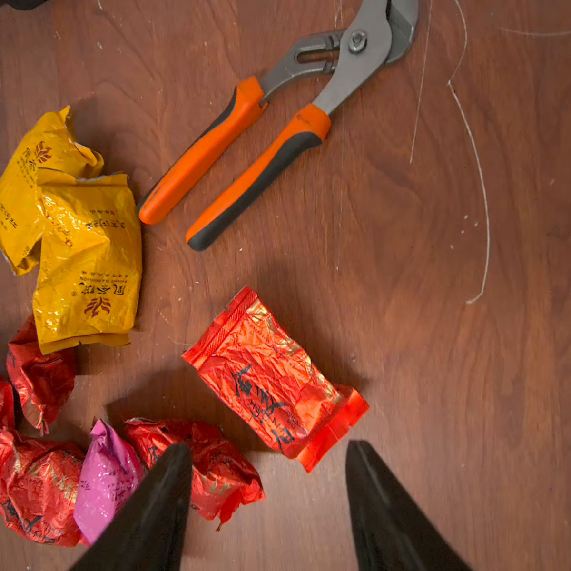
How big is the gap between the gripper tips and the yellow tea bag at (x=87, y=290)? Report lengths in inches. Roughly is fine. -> 6in
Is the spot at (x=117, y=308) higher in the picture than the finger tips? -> yes
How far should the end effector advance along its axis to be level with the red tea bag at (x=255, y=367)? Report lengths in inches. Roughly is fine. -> 3in
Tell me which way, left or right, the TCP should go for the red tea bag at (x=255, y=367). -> left
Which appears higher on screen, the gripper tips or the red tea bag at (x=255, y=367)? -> the red tea bag at (x=255, y=367)
